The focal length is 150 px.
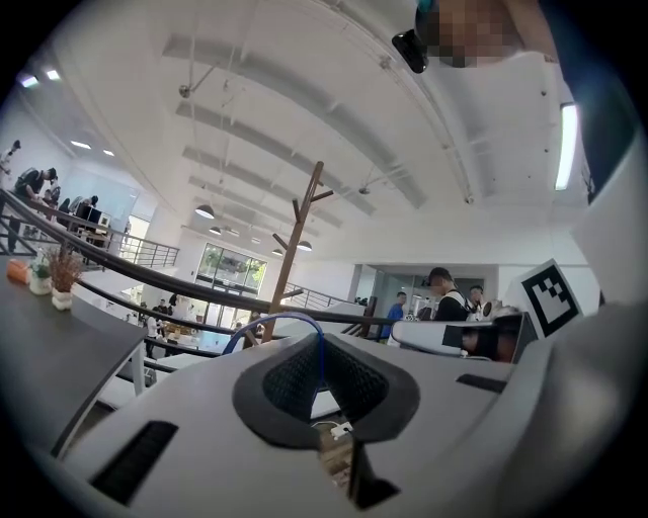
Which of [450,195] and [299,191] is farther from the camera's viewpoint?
[299,191]

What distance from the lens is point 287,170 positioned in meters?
3.554

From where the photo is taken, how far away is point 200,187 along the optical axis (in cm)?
404.6

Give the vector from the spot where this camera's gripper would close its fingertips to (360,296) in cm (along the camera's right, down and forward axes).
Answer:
(135.2, 127.5, 495.4)

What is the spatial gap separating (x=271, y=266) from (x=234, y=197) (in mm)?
3395

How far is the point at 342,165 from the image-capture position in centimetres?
306.9

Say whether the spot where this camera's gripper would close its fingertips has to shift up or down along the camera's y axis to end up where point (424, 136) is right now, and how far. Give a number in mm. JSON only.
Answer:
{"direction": "up", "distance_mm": 1982}

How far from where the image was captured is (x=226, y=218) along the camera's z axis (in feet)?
18.618

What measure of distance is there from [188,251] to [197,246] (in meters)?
0.450

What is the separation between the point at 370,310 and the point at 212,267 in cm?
629.8

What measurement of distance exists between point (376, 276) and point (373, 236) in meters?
1.607

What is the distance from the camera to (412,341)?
0.135m

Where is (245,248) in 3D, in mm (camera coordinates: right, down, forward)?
(-3381, -449, 6395)

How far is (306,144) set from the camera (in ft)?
8.916

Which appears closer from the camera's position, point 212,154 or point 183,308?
point 212,154

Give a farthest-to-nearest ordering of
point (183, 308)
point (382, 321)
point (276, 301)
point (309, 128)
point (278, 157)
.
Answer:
point (183, 308), point (278, 157), point (309, 128), point (382, 321), point (276, 301)

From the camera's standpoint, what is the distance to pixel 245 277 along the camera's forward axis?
6339 millimetres

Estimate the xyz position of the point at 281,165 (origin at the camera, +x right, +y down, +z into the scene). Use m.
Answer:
(-0.979, -2.324, 3.397)

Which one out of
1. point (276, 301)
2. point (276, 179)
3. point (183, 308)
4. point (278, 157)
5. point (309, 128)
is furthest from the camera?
point (183, 308)

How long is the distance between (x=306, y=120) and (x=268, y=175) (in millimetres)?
2080

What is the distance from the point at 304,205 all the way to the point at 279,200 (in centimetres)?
474.6

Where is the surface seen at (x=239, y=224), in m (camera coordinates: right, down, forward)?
(-3.554, -1.496, 6.089)

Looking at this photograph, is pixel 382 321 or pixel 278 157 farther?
pixel 278 157

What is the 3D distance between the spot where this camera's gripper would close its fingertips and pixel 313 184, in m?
0.589

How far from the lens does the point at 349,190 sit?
3.736 m

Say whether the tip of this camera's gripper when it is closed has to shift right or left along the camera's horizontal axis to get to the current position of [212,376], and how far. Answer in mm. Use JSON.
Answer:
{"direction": "left", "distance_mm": 55}

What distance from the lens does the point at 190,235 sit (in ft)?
17.534
